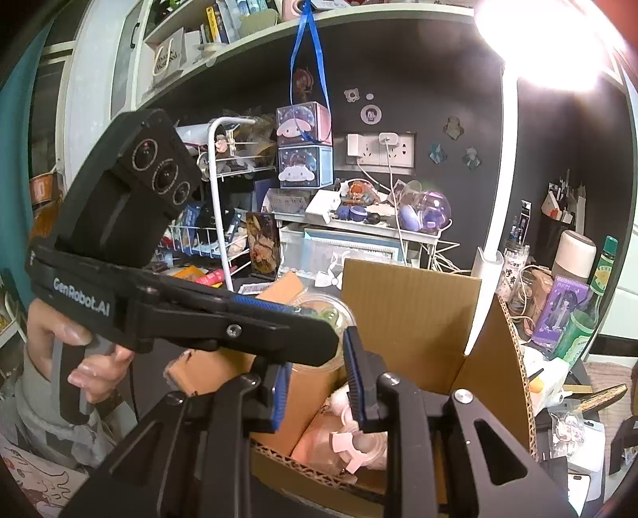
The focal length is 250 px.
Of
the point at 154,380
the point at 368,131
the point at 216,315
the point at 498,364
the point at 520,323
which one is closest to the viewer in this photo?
the point at 216,315

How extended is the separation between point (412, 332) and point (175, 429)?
0.20 m

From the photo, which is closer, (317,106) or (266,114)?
(317,106)

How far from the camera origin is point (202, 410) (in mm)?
67

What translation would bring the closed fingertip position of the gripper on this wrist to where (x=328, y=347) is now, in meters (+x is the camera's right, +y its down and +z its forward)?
(0.003, -0.005, -0.034)

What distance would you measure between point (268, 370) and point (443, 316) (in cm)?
16.6

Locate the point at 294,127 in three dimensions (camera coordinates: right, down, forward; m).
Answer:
(-0.046, -0.271, 0.410)

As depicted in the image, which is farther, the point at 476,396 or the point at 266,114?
the point at 266,114

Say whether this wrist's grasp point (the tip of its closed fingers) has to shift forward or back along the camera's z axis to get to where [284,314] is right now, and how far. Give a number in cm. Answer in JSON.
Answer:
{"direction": "back", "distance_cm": 3.6}

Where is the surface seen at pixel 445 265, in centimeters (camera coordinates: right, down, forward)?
(28.3, -0.8, 49.3)

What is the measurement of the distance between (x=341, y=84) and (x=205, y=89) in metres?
0.36

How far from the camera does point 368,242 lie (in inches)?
16.27

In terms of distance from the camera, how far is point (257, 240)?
1.778 ft

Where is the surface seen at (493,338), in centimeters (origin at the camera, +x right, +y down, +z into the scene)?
(12.0, 4.7, 13.1)

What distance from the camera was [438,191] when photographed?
0.48 metres

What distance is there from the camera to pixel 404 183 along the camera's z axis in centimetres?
47.2

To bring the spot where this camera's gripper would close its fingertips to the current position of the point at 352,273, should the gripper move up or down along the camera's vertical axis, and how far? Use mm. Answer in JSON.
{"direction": "up", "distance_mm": 33}

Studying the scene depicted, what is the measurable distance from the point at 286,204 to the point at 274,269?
158 millimetres

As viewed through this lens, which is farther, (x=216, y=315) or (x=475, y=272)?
(x=475, y=272)

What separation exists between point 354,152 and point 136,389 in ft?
2.07

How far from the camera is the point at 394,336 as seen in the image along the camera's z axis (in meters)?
0.22

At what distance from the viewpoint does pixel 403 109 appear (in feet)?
1.43

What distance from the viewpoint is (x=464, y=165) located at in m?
0.43

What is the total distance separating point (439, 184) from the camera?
0.47 metres

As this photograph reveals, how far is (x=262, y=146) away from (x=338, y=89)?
0.23m

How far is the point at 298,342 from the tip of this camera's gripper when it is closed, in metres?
0.04

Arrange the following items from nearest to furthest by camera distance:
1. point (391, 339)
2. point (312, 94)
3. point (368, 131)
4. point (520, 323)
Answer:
point (391, 339) → point (520, 323) → point (312, 94) → point (368, 131)
